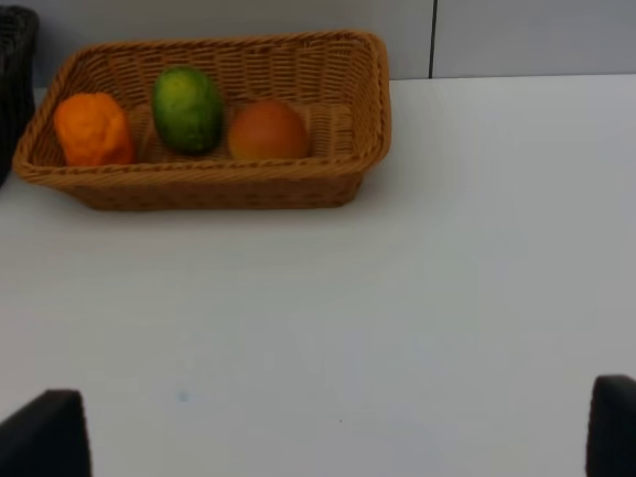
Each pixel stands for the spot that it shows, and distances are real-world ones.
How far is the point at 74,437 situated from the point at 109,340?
1.230ft

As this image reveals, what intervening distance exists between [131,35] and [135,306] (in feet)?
0.981

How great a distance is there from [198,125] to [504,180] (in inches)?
10.25

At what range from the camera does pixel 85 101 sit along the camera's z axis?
53.3 cm

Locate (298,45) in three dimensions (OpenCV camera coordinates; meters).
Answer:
(-0.018, -0.178, 0.620)

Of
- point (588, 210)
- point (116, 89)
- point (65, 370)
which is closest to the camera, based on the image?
point (65, 370)

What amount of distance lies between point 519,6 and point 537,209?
203mm

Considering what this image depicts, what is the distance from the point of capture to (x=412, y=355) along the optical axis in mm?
443

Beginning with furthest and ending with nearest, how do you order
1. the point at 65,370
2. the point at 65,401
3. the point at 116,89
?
the point at 116,89, the point at 65,370, the point at 65,401

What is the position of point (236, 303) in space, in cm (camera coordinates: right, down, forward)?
(-6.0, 4.8, 48.5)

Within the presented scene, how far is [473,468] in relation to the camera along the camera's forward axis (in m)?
0.386

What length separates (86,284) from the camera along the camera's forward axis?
1.670 feet

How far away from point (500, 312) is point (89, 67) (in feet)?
1.414

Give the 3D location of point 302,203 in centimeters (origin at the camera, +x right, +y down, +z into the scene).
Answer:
(-1.3, -2.9, 54.1)

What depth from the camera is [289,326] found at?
467 mm

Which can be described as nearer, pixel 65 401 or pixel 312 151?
pixel 65 401

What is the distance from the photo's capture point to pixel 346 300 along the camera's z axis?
0.480 meters

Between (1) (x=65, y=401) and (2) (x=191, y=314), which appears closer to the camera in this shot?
(1) (x=65, y=401)

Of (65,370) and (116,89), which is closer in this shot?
(65,370)

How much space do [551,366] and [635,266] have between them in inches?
4.45

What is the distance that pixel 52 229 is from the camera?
0.556 m

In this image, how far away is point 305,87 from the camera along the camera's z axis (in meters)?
0.637

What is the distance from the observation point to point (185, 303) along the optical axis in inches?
19.25
